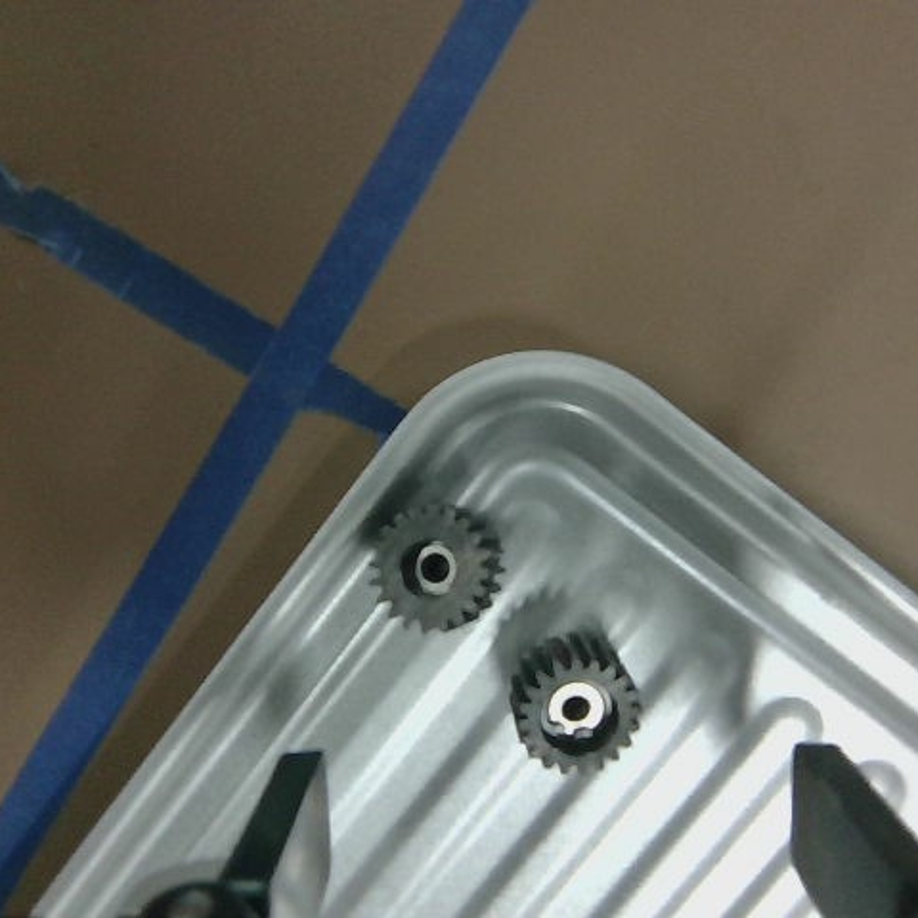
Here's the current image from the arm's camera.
Q1. Looking at the image, how far left or right of the fingertips is the silvery tray at (x=773, y=553) (centimeters)?
A1. 3.9 centimetres to the right

